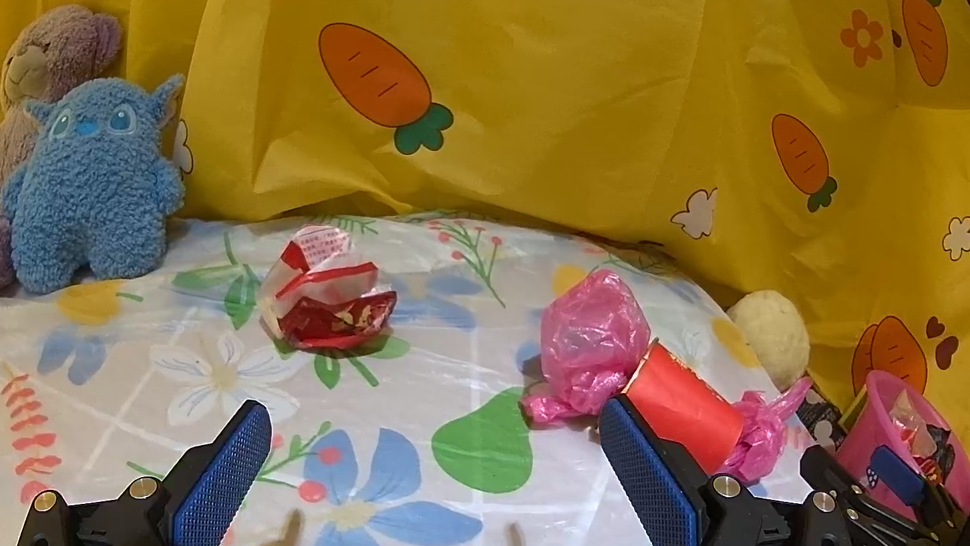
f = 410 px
Suppose the red-and-white wrapper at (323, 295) gets nudged to the right in the picture; would it end up more centred?
1) yes 2) no
-> 1) yes
In pixel coordinates where y counts downward from the top row, which of the blue plush toy or the red-and-white wrapper has the larger y value?
1) the red-and-white wrapper 2) the blue plush toy
-> 1) the red-and-white wrapper
Which of the blue plush toy or the red-and-white wrapper sits with a smaller gap to the image's upper border?
1) the blue plush toy 2) the red-and-white wrapper
-> 1) the blue plush toy
Which edge of the photo, right or left, is the blue plush toy nearer to?
1) left 2) right
-> 1) left
To grab the blue plush toy from the side while staying clear of the red-and-white wrapper, approach from its right or left side, camera's view?
1) left 2) right
-> 1) left
